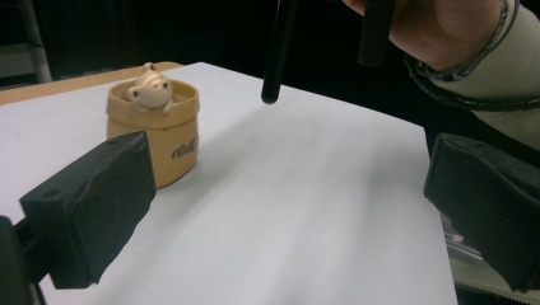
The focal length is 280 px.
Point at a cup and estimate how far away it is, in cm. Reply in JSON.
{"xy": [153, 127], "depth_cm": 22.0}
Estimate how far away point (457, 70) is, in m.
0.257
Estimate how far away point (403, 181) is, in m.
0.337
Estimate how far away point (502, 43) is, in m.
0.232
